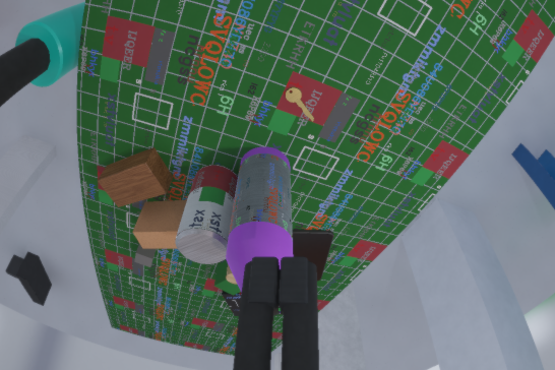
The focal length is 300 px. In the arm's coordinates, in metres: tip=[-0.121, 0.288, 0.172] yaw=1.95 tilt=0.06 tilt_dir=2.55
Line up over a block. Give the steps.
Block: pixel (136, 178)
Where the gripper would land: (282, 53)
Error right in the picture ≈ -0.204 m
Error up in the picture ≈ -0.133 m
Picture right, in the arm's axes = (cos(yaw), sin(yaw)) = (cos(1.95), sin(1.95)) = (-0.370, 0.929)
Picture up, in the arm's axes = (-sin(yaw), cos(yaw)) = (-0.929, -0.370)
Move = error right · picture right + error up · picture up = -0.204 · (-0.370, 0.929) + (-0.133) · (-0.929, -0.370) = (0.199, -0.140) m
New position = tip + move = (-0.121, 0.288) + (0.199, -0.140) = (0.078, 0.148) m
Length of the move = √(0.199² + (-0.140)²) = 0.243 m
Already lined up (within 0.02 m)? 0.243 ≥ 0.02, so no
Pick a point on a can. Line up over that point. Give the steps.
Can: pixel (207, 216)
Where the gripper would land: (282, 53)
Error right in the picture ≈ -0.092 m
Error up in the picture ≈ -0.144 m
Picture right, in the arm's axes = (cos(yaw), sin(yaw)) = (cos(1.95), sin(1.95)) = (-0.370, 0.929)
Picture up, in the arm's axes = (-sin(yaw), cos(yaw)) = (-0.929, -0.370)
Move = error right · picture right + error up · picture up = -0.092 · (-0.370, 0.929) + (-0.144) · (-0.929, -0.370) = (0.168, -0.032) m
New position = tip + move = (-0.121, 0.288) + (0.168, -0.032) = (0.047, 0.256) m
Length of the move = √(0.168² + (-0.032)²) = 0.171 m
Already lined up (within 0.02 m)? 0.171 ≥ 0.02, so no
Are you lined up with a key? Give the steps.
Key: pixel (296, 99)
Where the gripper would land: (282, 53)
Error right in the picture ≈ 0.014 m
Error up in the picture ≈ -0.055 m
Picture right, in the arm's axes = (cos(yaw), sin(yaw)) = (cos(1.95), sin(1.95)) = (-0.370, 0.929)
Picture up, in the arm's axes = (-sin(yaw), cos(yaw)) = (-0.929, -0.370)
Move = error right · picture right + error up · picture up = 0.014 · (-0.370, 0.929) + (-0.055) · (-0.929, -0.370) = (0.046, 0.033) m
New position = tip + move = (-0.121, 0.288) + (0.046, 0.033) = (-0.075, 0.321) m
Length of the move = √(0.046² + 0.033²) = 0.057 m
Lined up (within 0.02 m)? 0.057 ≥ 0.02, so no
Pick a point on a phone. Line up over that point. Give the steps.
Phone: pixel (313, 247)
Where the gripper would land: (282, 53)
Error right in the picture ≈ 0.035 m
Error up in the picture ≈ -0.327 m
Picture right, in the arm's axes = (cos(yaw), sin(yaw)) = (cos(1.95), sin(1.95)) = (-0.370, 0.929)
Picture up, in the arm's axes = (-sin(yaw), cos(yaw)) = (-0.929, -0.370)
Move = error right · picture right + error up · picture up = 0.035 · (-0.370, 0.929) + (-0.327) · (-0.929, -0.370) = (0.291, 0.154) m
New position = tip + move = (-0.121, 0.288) + (0.291, 0.154) = (0.170, 0.442) m
Length of the move = √(0.291² + 0.154²) = 0.329 m
Already lined up (within 0.02 m)? 0.329 ≥ 0.02, so no
